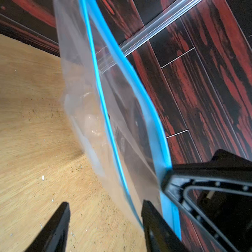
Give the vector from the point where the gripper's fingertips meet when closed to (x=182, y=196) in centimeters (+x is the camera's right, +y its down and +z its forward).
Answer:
(5.2, -0.8, 0.7)

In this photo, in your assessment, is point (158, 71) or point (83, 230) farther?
point (158, 71)

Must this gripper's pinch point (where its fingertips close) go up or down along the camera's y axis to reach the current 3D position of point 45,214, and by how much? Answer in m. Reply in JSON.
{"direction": "down", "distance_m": 0.099}

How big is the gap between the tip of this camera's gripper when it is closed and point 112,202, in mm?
362

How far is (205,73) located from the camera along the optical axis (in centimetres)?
48.9

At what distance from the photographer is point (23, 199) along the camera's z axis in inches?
8.13

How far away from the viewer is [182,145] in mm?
527

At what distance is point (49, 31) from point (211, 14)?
47.0cm

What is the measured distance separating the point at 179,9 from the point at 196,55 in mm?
141

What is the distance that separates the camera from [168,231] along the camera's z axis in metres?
0.071

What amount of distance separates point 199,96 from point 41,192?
0.508 metres

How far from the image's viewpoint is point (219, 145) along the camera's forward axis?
1.630ft

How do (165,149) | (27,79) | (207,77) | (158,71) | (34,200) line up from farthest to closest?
(158,71) → (207,77) → (27,79) → (34,200) → (165,149)

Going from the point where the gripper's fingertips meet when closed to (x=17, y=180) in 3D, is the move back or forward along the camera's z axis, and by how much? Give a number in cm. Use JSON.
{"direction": "forward", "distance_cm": 11.5}

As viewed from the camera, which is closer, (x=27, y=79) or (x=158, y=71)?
(x=27, y=79)

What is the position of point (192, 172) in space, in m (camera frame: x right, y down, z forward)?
(0.043, 0.029, 0.102)

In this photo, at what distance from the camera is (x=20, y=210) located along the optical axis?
198 mm

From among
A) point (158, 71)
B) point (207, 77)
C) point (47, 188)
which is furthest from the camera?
point (158, 71)

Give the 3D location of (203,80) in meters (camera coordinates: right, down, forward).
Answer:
(0.236, -0.133, 0.492)

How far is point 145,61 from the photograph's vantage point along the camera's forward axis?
534 millimetres

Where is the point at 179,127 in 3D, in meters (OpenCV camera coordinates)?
(0.177, 0.005, 0.525)

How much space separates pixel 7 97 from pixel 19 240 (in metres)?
0.227

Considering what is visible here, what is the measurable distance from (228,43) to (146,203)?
538mm

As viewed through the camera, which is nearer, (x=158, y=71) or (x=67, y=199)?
(x=67, y=199)

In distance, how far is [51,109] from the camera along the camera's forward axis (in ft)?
1.071

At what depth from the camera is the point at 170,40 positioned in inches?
19.91

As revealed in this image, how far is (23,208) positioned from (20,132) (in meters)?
0.123
